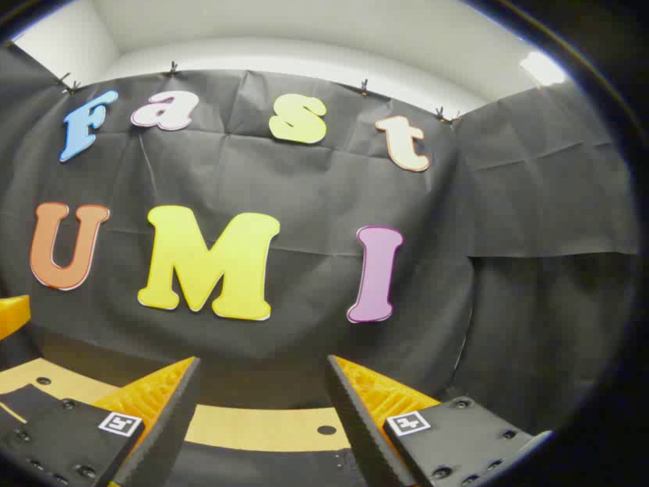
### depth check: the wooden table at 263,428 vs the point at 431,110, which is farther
It would be the point at 431,110.

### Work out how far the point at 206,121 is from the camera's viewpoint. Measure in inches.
It's 26.0 in away.

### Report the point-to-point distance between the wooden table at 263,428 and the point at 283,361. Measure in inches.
Straight line: 9.1 in.

